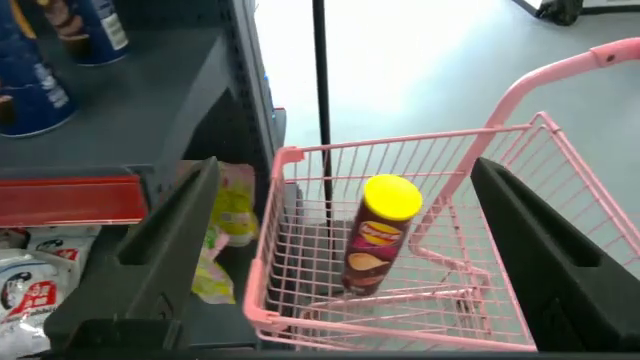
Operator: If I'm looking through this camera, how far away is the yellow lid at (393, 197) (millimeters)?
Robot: 343mm.
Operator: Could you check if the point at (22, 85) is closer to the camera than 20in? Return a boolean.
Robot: True
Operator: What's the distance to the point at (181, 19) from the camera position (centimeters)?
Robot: 38.4cm.
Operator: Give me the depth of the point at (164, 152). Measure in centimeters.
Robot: 25.3cm.
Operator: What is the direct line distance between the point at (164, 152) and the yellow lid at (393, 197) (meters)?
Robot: 0.221m.
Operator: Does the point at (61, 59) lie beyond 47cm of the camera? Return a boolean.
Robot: False
